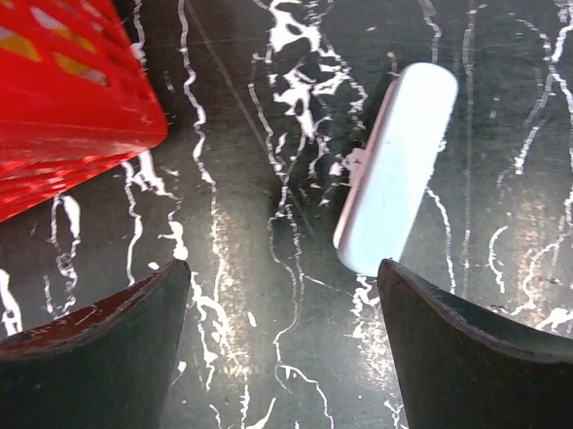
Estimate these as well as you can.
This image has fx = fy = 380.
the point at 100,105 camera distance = 14cm
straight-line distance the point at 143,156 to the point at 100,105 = 10cm
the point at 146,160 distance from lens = 24cm
